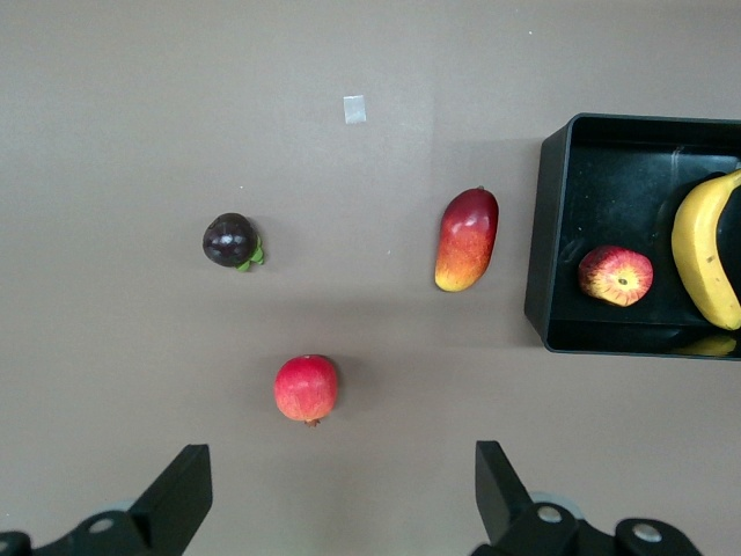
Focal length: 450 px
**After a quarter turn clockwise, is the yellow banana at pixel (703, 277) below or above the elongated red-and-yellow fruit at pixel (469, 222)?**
below

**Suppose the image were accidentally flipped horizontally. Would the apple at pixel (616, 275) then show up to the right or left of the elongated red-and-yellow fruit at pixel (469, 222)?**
left

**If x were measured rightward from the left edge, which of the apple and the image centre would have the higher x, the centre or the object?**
the object

